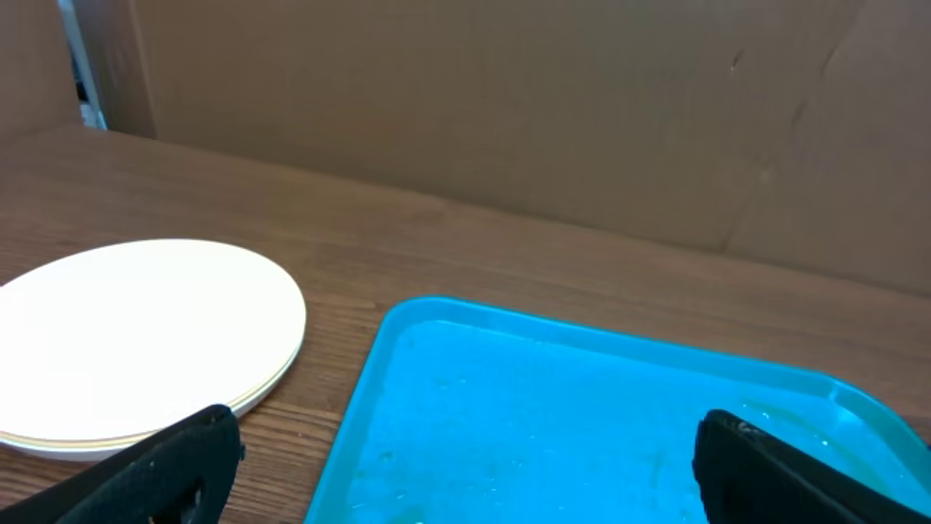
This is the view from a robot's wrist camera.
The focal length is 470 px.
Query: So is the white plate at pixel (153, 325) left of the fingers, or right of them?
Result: With the gripper as reference, the white plate at pixel (153, 325) sits to the left.
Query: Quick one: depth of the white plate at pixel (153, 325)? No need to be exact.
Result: The depth of the white plate at pixel (153, 325) is 33 cm.
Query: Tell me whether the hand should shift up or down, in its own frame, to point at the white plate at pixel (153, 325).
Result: In the gripper's frame, pointing straight at the white plate at pixel (153, 325) requires the gripper to move down.
